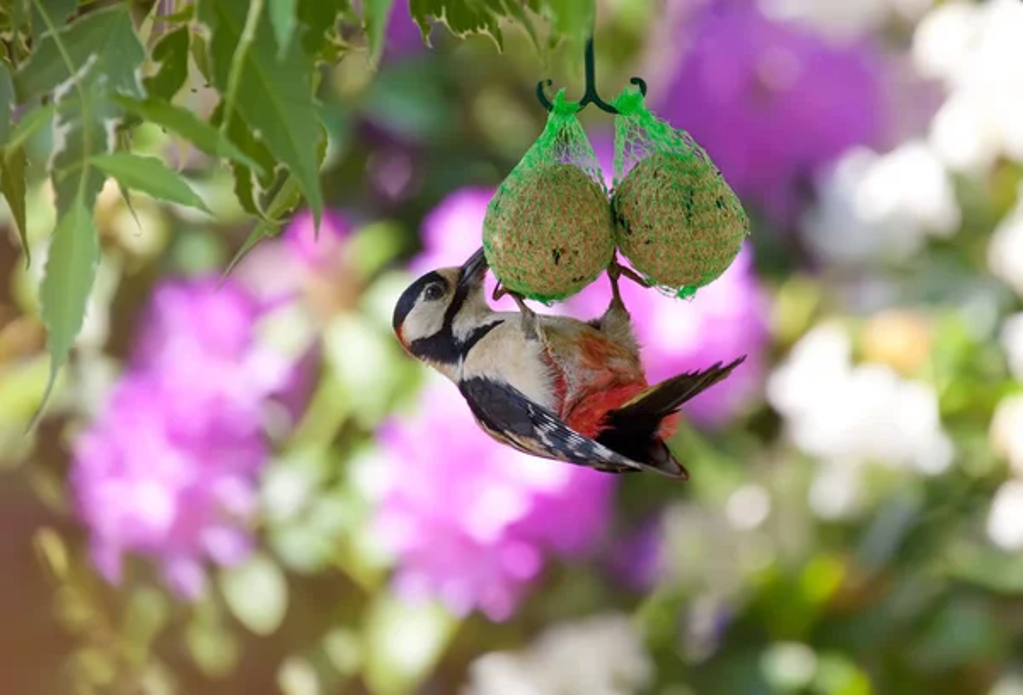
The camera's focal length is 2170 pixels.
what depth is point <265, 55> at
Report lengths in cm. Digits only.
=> 89.6
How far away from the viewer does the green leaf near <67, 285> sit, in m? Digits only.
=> 0.918
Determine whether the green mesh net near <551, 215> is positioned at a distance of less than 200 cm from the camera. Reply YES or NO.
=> YES
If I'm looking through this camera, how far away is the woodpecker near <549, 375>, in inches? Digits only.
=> 45.9
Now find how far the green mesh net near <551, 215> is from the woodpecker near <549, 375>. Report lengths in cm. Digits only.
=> 9.7
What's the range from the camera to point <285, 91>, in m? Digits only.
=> 0.899
